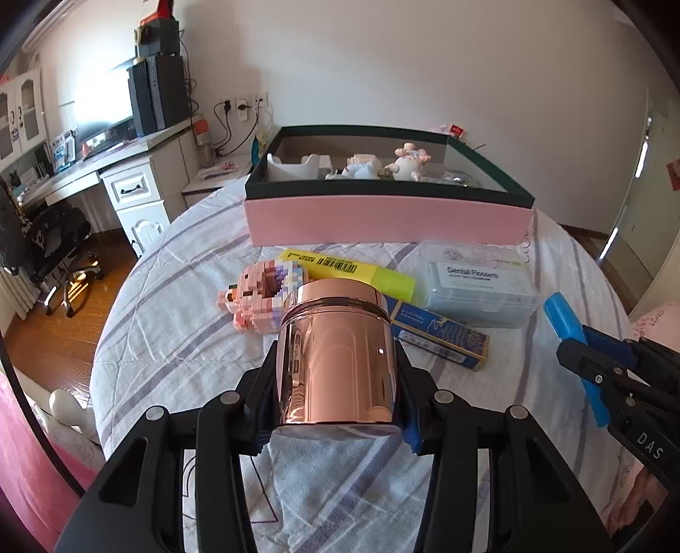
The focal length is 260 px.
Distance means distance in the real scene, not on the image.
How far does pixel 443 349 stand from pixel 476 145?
1628mm

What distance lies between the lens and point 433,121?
1.19 m

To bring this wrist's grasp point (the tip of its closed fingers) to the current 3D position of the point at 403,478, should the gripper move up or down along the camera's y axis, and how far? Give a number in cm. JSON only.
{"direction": "down", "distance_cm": 6.0}

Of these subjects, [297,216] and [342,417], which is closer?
[342,417]

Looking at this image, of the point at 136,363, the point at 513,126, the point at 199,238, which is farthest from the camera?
the point at 513,126

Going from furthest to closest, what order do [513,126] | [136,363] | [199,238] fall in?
[513,126] > [199,238] > [136,363]

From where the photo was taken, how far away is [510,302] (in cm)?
14.2

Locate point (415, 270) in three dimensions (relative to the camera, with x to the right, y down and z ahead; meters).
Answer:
(0.066, -0.007, 0.203)

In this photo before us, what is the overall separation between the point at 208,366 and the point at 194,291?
69 millimetres

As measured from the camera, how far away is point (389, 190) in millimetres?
198

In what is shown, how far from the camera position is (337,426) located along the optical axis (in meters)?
0.07

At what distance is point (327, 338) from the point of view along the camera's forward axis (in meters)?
0.08

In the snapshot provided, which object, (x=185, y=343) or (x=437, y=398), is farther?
(x=185, y=343)

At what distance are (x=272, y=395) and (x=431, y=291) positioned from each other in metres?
0.11

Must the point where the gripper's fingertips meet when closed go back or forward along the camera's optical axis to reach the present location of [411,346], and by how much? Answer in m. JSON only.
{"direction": "forward", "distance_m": 0.022}

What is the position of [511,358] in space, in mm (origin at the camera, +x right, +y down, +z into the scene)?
(121, 54, 142)

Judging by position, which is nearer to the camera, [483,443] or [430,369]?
[483,443]

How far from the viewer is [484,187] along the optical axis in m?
0.29

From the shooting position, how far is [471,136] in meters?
1.23

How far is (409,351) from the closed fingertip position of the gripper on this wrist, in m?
0.05

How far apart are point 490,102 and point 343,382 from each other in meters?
1.72

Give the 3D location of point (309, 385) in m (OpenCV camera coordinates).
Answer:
(-0.007, 0.031, 0.074)

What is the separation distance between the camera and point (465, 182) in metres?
0.29

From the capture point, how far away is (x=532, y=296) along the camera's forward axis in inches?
5.62

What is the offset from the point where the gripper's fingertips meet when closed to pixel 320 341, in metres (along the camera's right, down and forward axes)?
(-0.004, -0.015, -0.048)

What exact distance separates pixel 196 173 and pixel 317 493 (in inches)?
53.99

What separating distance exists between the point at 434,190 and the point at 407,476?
20.3 cm
